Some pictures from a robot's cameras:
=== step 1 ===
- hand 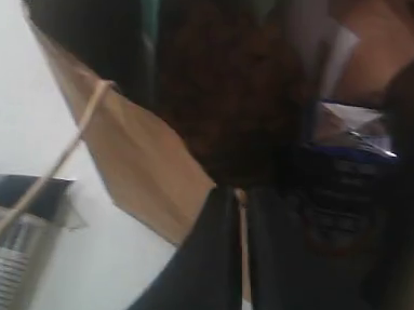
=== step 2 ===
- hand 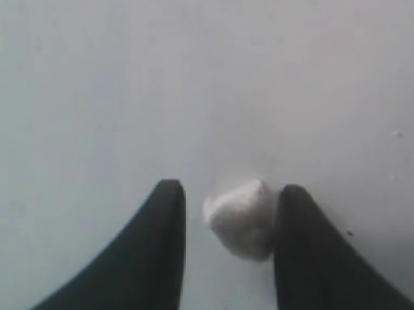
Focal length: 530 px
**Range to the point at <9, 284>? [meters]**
0.144 metres.

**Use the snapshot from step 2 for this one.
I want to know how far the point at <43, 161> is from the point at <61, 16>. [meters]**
approx 0.037 metres

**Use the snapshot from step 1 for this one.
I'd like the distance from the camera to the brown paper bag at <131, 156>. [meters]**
The camera is 0.269 metres from the brown paper bag at <131, 156>.

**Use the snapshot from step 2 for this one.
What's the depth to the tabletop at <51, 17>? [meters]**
That's 0.131 metres.

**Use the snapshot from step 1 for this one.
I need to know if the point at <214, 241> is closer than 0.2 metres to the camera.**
Yes

